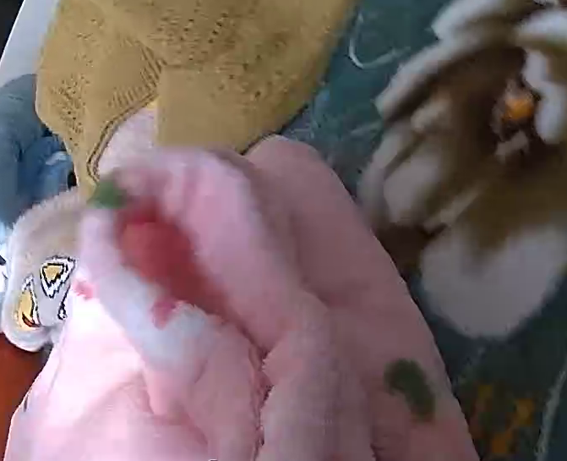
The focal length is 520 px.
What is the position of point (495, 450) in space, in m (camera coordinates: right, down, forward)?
(0.052, 0.051, 0.110)

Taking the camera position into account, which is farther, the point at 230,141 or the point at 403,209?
the point at 230,141

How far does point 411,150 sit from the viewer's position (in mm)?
197

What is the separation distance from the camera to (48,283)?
0.38 metres

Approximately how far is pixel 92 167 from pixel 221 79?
144 millimetres

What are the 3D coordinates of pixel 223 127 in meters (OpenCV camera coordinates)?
(-0.037, -0.065, 0.320)

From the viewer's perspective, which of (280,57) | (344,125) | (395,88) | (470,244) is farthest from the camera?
(280,57)

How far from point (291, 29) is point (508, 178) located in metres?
0.21

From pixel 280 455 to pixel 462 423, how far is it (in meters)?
0.05

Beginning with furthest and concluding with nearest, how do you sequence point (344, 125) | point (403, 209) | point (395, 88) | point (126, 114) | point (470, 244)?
1. point (126, 114)
2. point (344, 125)
3. point (395, 88)
4. point (403, 209)
5. point (470, 244)

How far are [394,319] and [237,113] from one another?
0.21 meters

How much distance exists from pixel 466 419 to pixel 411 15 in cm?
20.3

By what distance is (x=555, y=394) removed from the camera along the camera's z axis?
10.3 centimetres

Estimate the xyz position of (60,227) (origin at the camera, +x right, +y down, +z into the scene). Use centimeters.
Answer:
(-18.9, -0.9, 41.5)

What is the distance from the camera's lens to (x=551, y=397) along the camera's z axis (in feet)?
0.34

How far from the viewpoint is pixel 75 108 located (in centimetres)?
46.0

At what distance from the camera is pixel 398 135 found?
0.21m

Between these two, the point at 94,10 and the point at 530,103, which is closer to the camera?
the point at 530,103

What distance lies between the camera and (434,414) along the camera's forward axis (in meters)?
0.11

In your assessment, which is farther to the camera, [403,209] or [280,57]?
[280,57]

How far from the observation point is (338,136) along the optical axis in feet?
0.86

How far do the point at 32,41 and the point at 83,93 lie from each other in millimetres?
1515

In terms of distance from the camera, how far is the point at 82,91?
452mm
